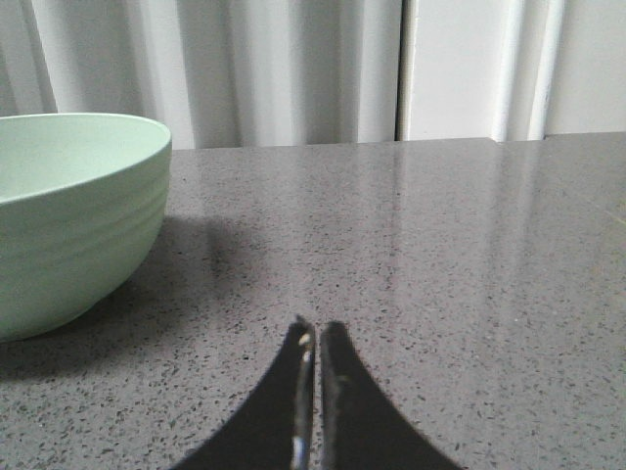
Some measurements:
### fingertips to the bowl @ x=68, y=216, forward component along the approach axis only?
That'd be 10.3 centimeters.

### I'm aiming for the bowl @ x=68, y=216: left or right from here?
Left, that's it.

